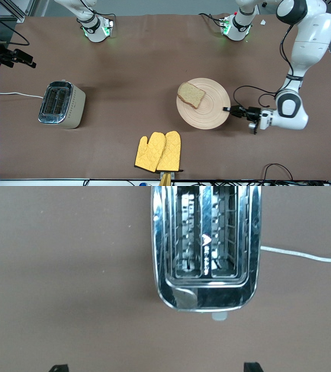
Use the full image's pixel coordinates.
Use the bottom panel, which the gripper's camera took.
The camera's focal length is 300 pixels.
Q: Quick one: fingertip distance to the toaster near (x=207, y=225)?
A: 0.281 metres
